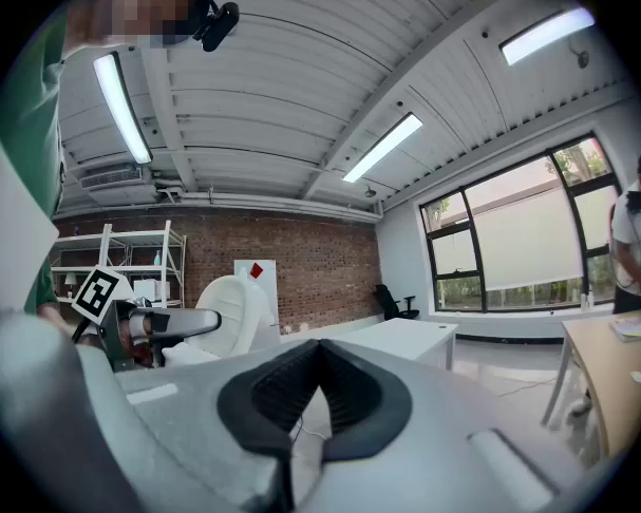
Input: Estimate depth: pixel (450, 160).
Output: approximately 1.89 m
Input: What's the 3D distance pixel (215, 258) to pixel (256, 156)?
Output: approximately 1.56 m
Input: Pixel (415, 264) vs pixel (215, 258): is the first one farther from the camera? Write 1 for yes and 0 for no.
Output: 1
Input: distance from camera to pixel (285, 337)?
Output: approximately 2.37 m
Input: Give me the depth of pixel (345, 168).
Output: approximately 2.24 m
Input: I want to know how far pixel (238, 158) is from the camera.
Output: approximately 1.79 m
Input: Report the depth value at pixel (256, 156).
Output: approximately 1.82 m
